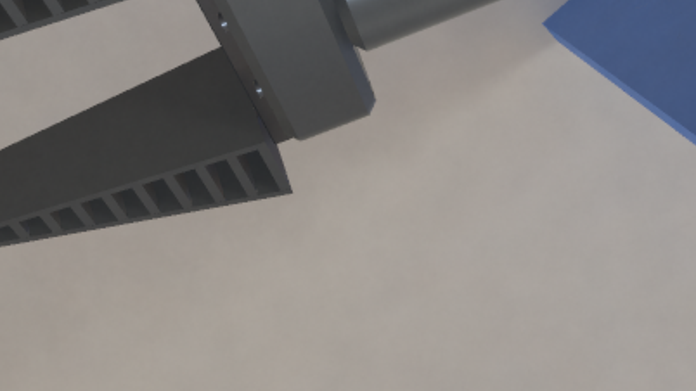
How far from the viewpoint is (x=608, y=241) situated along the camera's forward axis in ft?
5.322

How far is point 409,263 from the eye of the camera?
161.9 cm

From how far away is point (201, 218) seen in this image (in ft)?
5.266

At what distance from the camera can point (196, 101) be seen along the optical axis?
537mm

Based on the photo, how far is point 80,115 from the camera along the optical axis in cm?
54.3

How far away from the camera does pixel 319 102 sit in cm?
51.0

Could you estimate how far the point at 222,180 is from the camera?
553mm

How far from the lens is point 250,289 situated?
1618 mm
